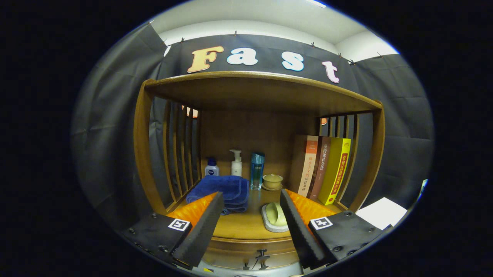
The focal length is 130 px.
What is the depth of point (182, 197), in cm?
34.7
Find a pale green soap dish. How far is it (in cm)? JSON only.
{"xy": [275, 217], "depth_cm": 26.3}
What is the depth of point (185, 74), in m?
0.73
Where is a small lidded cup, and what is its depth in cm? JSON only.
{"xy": [272, 181], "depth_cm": 46.4}
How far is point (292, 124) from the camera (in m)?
0.53
